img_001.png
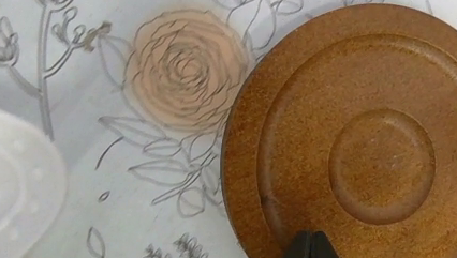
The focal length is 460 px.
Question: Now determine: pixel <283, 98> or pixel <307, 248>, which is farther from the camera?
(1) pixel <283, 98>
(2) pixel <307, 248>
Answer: 1

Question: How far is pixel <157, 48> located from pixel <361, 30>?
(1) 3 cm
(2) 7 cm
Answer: 2

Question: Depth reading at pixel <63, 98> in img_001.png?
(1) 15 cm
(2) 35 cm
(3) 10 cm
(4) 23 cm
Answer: 1

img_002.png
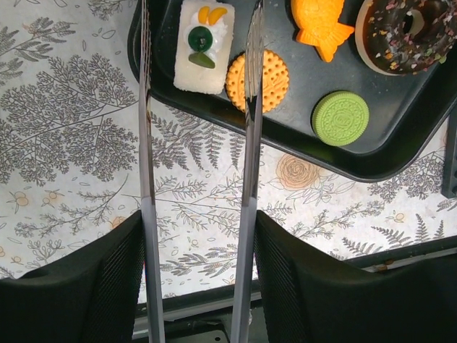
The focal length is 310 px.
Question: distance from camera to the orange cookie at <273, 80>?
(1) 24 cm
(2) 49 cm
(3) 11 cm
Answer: 1

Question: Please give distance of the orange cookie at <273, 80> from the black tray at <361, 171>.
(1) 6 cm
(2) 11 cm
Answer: 2

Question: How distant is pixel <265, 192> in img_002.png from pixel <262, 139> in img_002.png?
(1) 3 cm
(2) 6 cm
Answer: 2

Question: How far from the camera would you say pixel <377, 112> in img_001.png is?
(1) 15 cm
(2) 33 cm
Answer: 1

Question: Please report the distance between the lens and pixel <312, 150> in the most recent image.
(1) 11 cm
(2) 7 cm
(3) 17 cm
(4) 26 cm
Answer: 4

